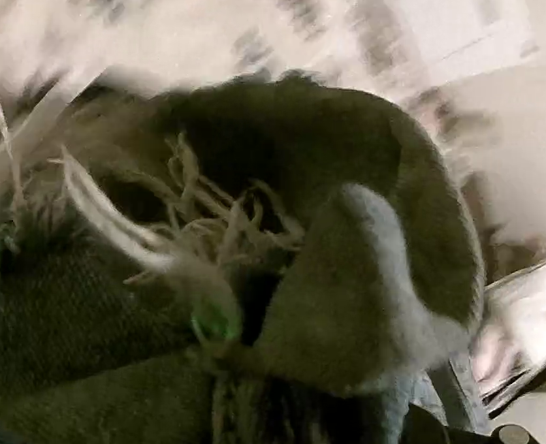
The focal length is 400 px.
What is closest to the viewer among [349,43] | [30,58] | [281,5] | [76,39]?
[30,58]

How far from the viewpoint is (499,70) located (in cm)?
126.7

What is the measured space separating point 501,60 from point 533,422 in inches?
81.16

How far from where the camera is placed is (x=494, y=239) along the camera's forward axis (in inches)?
79.46

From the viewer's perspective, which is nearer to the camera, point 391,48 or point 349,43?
point 349,43

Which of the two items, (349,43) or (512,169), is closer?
(349,43)

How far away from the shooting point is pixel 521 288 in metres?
1.431

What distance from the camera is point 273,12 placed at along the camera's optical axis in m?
0.559

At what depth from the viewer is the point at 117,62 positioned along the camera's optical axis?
33.5 cm

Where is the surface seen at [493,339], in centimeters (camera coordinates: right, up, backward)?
(91.4, -48.5, -142.5)

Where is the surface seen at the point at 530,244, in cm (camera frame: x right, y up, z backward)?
(124.0, -10.7, -163.4)

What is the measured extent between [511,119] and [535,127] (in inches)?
4.87

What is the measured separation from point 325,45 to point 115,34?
1.545ft

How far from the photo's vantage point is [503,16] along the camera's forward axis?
3.569 ft

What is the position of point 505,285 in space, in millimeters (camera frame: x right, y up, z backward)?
(993, -268, -1482)

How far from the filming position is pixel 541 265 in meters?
1.459

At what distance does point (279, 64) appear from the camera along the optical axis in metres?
0.564

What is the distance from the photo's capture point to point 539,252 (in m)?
1.547

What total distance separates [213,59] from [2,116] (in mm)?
275

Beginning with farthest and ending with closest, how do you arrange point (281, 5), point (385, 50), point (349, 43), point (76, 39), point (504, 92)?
point (504, 92)
point (385, 50)
point (349, 43)
point (281, 5)
point (76, 39)

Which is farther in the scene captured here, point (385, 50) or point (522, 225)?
point (522, 225)

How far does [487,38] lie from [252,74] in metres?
1.137

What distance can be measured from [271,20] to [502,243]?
183.6 cm
